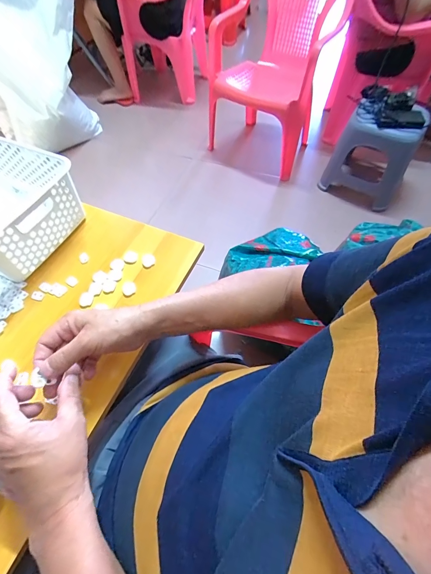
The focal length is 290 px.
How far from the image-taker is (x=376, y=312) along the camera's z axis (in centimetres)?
23.6

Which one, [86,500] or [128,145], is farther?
[128,145]

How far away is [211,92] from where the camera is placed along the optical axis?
1304mm

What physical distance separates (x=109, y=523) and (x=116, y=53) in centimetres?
209.2

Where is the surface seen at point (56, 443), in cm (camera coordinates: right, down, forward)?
(-15.2, 15.0, 27.9)

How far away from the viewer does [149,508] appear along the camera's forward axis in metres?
0.268

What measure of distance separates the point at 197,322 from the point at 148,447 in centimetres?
16.5

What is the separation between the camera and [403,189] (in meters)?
1.291

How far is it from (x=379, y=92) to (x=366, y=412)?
52.52 inches

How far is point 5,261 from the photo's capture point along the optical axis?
433mm

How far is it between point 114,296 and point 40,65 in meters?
1.327

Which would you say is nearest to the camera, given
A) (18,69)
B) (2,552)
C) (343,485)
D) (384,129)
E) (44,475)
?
(343,485)

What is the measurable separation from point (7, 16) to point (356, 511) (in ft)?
6.193

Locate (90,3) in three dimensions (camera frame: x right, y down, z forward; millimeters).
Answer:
(-633, -1436, 1480)

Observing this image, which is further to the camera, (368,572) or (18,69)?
(18,69)

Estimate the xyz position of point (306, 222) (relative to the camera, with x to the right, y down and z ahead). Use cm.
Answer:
(49.0, -34.8, 158.2)

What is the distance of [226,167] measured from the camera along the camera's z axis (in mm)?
1420

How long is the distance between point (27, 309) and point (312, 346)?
0.429m

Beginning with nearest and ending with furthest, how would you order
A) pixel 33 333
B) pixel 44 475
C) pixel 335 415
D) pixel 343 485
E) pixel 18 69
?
1. pixel 343 485
2. pixel 335 415
3. pixel 44 475
4. pixel 33 333
5. pixel 18 69

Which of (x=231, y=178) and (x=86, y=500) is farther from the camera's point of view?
(x=231, y=178)

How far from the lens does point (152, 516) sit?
0.264m

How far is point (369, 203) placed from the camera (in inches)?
52.60

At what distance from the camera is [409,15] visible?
1.037 metres
